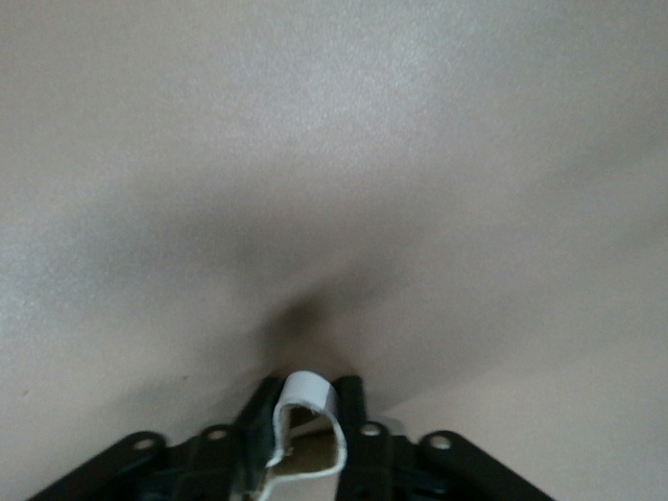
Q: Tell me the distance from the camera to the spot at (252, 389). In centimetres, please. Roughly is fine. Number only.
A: 15
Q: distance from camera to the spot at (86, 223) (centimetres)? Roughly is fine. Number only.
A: 13
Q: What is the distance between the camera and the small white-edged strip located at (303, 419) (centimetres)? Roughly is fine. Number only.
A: 15
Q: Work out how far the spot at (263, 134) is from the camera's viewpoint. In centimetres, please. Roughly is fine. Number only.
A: 13
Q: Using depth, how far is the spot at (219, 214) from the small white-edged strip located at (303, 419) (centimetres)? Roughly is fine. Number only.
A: 8
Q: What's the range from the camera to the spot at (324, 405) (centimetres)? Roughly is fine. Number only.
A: 14
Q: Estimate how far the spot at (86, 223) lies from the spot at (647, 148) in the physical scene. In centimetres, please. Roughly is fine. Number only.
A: 19
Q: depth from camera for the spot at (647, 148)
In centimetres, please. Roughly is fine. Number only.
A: 14
